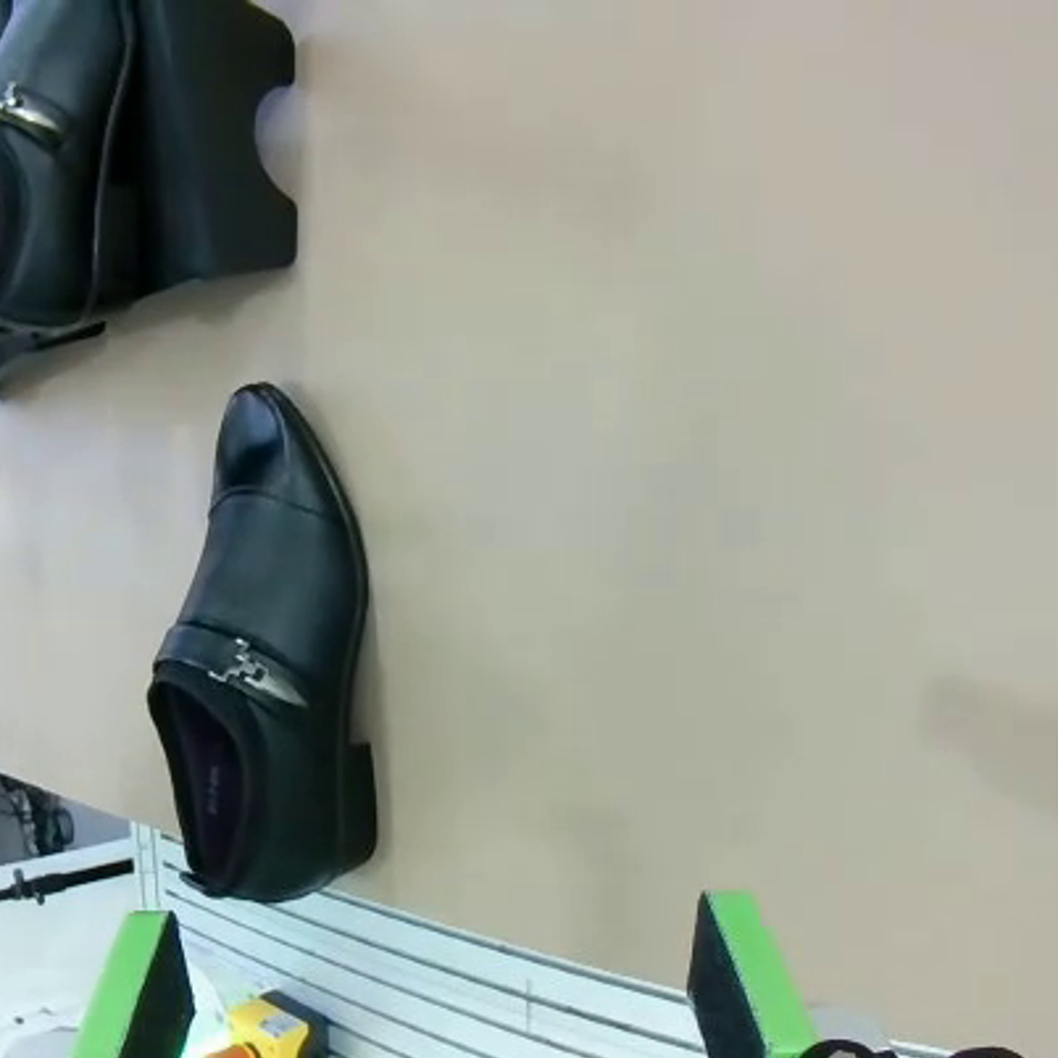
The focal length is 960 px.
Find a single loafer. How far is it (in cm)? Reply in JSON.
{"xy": [261, 661], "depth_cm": 46.1}
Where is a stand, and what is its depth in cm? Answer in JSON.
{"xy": [217, 135], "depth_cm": 46.4}
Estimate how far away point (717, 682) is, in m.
0.37
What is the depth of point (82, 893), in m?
1.17
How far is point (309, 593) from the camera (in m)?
0.48
